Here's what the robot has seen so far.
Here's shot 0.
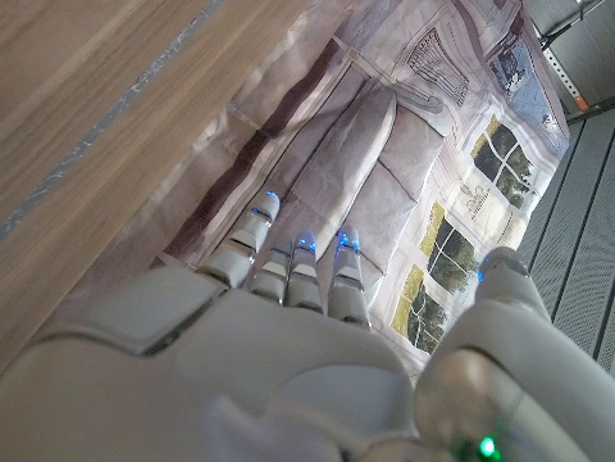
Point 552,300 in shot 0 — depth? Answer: 1277 mm
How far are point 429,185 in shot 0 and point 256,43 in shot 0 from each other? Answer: 470 mm
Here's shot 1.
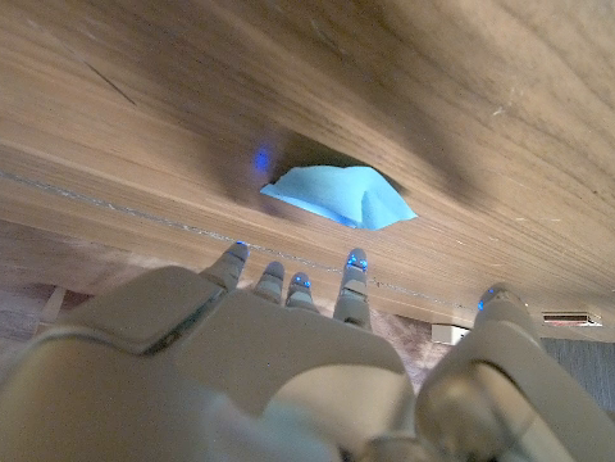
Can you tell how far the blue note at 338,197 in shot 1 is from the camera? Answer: 171 mm
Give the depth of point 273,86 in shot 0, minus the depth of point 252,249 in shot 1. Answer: 257 mm
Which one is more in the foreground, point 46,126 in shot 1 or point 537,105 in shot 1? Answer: point 537,105 in shot 1
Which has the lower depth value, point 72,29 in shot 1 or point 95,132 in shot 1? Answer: point 72,29 in shot 1
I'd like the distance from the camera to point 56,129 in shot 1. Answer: 174 mm
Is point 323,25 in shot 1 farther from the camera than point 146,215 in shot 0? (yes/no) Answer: no
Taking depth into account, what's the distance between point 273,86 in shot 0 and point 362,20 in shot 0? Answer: 293 mm
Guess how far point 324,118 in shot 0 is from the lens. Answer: 621 mm
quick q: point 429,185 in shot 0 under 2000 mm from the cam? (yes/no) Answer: yes
